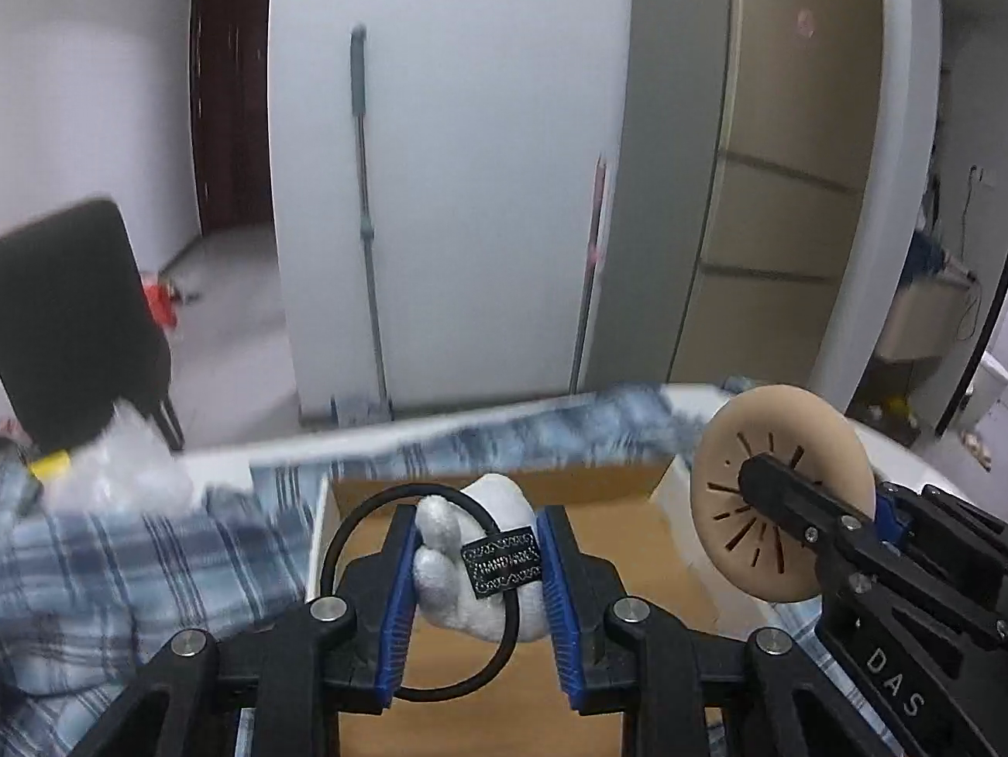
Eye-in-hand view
<question>Measure the straight-line distance from the disc near (786, 423) to the black tag near (497, 563). (Unit: cm) Just the number.</question>
<answer>11.1</answer>
<question>From this vantage point, how far off is the disc near (786, 423) (cm)? Just the number.</question>
<answer>14.0</answer>
<question>Quick check: width of the black tag near (497, 563) (cm)? Just the number.</question>
<answer>1.7</answer>
